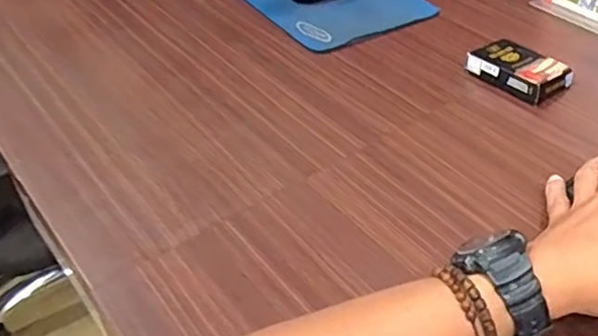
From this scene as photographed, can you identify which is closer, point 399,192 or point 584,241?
point 584,241

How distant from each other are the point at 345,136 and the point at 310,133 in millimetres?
30

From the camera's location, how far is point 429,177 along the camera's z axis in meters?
0.513

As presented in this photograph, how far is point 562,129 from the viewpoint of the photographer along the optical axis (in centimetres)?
54.5

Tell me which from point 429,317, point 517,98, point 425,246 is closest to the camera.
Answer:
point 429,317

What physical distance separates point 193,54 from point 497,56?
0.317 metres

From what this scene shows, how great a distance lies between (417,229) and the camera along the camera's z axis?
0.474m

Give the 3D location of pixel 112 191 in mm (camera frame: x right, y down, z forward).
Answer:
(-140, 17, 533)

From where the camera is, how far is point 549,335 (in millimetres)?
379

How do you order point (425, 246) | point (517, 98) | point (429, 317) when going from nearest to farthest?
point (429, 317)
point (425, 246)
point (517, 98)

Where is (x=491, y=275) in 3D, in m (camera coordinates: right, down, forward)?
(0.103, 0.057, 0.322)

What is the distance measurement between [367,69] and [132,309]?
32.5cm

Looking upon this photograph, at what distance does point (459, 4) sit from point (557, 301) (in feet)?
1.768

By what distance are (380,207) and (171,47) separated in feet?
1.080

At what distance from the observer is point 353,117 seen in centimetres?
56.8

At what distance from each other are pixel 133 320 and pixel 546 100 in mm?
403

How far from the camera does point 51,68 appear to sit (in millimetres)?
872

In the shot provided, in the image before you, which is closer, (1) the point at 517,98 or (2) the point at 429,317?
(2) the point at 429,317

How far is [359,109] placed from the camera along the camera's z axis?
0.580 metres

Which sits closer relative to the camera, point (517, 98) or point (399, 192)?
point (399, 192)

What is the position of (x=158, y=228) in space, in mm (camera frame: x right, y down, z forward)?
(-97, 43, 492)

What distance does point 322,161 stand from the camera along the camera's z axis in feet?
1.708

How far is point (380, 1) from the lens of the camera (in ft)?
2.397
